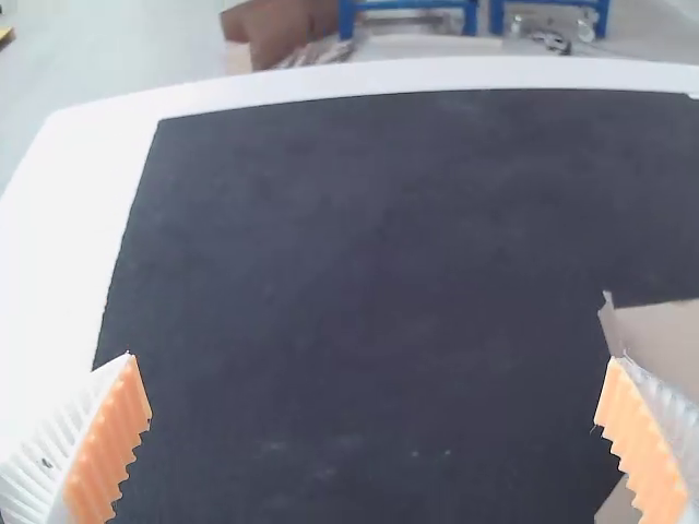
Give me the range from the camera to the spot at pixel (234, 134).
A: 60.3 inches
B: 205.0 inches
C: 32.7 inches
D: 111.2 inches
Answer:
C
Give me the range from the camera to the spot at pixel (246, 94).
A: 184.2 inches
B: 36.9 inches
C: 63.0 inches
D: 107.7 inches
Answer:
B
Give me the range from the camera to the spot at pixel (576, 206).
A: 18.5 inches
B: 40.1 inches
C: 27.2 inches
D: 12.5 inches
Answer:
C
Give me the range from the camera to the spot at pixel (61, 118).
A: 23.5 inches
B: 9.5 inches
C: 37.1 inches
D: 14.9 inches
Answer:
C
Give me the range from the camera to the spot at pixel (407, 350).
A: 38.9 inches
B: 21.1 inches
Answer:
B
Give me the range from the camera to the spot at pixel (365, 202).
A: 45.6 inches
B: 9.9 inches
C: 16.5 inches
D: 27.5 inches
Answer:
D
